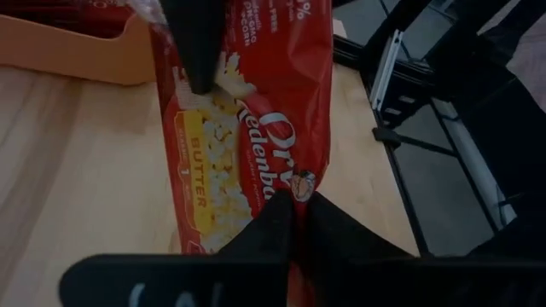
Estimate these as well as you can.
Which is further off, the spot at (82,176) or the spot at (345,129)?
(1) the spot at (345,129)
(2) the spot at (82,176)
1
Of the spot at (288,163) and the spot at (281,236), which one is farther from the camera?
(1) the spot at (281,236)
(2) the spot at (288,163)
2
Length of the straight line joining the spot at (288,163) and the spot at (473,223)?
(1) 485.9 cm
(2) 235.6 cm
2
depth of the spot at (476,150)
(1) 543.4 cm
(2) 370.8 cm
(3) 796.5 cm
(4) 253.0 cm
4
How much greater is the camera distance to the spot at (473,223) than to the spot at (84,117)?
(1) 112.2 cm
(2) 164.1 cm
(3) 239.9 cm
2
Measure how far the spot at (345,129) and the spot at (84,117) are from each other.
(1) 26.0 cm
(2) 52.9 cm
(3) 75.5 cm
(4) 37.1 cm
4
